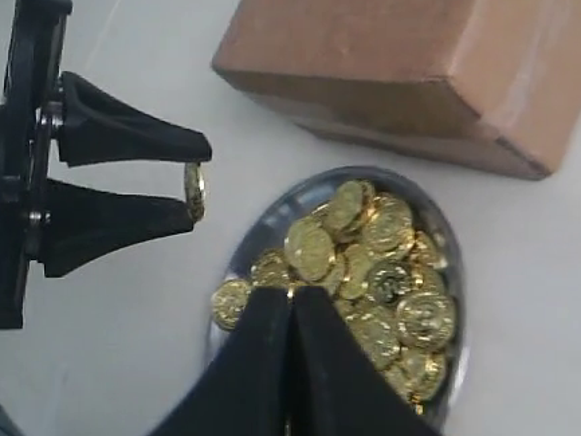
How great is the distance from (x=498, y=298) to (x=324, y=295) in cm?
24.9

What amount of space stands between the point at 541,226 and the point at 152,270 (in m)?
0.35

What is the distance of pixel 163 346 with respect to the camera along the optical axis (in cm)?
53.1

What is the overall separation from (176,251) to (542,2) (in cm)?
36.8

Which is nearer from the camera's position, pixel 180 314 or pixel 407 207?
pixel 407 207

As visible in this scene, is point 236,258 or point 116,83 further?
point 116,83

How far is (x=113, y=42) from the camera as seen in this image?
0.87 m

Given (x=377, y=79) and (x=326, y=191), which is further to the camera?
(x=326, y=191)

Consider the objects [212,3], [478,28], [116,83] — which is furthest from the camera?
[116,83]

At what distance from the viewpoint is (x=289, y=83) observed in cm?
37.0

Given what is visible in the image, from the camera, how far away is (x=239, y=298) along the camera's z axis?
18.33 inches

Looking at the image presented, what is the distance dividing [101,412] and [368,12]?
1.310 feet

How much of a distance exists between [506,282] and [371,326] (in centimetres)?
7.6

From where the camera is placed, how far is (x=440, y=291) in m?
0.35

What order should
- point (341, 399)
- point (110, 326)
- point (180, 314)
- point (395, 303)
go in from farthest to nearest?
point (110, 326), point (180, 314), point (395, 303), point (341, 399)

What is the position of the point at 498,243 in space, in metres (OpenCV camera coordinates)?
(0.109, 0.013, 0.352)

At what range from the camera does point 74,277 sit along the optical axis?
681mm

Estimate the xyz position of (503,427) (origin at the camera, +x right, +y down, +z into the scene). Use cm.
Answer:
(9.8, 9.5, 31.7)

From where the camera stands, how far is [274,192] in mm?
504

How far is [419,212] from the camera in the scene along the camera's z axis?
38.1 cm

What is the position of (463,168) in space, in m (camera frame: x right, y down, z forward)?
(0.100, -0.029, 0.384)

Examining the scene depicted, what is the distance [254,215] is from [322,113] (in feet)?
0.44

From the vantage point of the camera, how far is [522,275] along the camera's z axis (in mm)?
336
